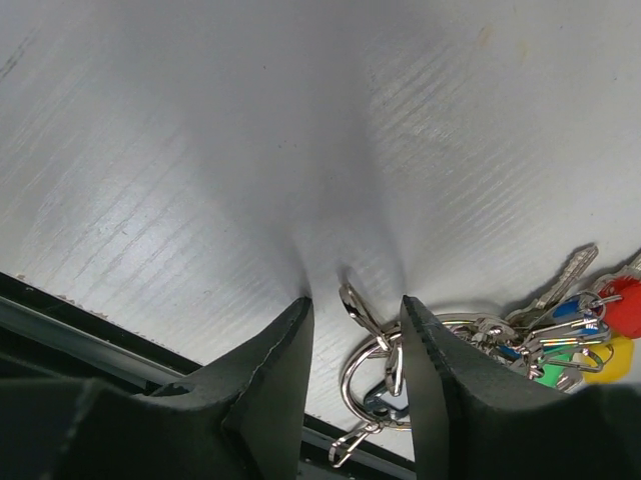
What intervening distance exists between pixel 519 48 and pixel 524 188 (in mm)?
44

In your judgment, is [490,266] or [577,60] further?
[490,266]

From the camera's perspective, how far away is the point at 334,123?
0.354ft

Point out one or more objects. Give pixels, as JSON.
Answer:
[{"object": "glossy wire keyring", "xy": [347, 373]}]

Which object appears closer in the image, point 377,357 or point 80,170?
point 80,170

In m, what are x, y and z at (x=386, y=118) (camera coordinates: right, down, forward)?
(0.017, -0.031, 0.109)

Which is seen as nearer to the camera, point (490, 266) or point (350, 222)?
point (350, 222)

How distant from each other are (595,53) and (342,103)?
6.5cm

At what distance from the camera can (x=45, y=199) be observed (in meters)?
0.113

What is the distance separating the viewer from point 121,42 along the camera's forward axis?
0.092 m

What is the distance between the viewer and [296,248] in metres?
0.133

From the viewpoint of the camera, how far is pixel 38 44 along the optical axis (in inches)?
3.56

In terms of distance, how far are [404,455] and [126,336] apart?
0.165m

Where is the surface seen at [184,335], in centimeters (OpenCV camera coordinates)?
(-4.5, 3.2, 15.2)

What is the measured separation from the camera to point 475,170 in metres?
0.122

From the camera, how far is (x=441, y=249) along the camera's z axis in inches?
5.53

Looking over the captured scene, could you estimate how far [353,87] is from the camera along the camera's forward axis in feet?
0.337

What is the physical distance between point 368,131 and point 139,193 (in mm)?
60
